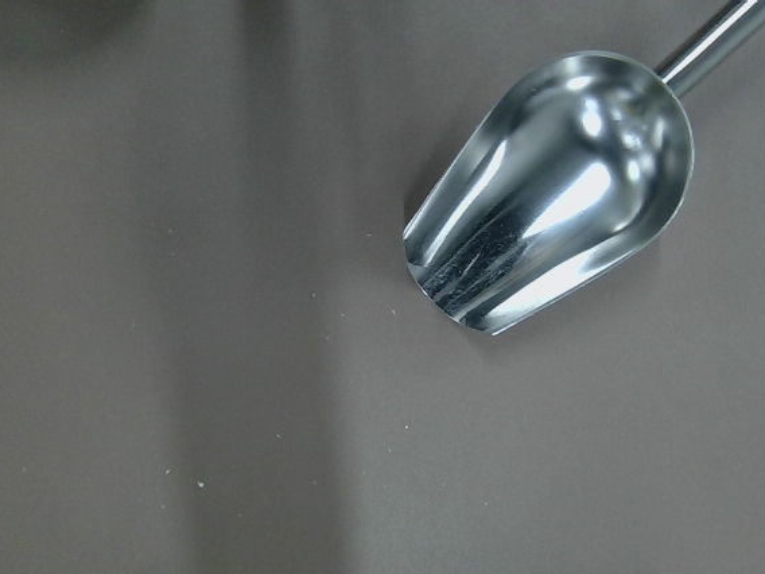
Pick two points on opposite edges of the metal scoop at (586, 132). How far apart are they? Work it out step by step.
Actual size ~ 9.5 cm
Edges: (521, 81), (678, 206)
Size in pixels = sqrt((678 - 521)**2 + (206 - 81)**2) = 201 px
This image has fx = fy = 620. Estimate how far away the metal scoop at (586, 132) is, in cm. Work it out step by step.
Distance = focal length * actual size / size in pixels = 620 * 9.5 / 201 = 29.3 cm
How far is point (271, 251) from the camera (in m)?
0.33
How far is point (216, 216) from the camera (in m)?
0.33
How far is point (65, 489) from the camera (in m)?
0.35
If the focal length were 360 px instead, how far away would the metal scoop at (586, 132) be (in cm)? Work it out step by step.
Distance = focal length * actual size / size in pixels = 360 * 9.5 / 201 = 17.0 cm
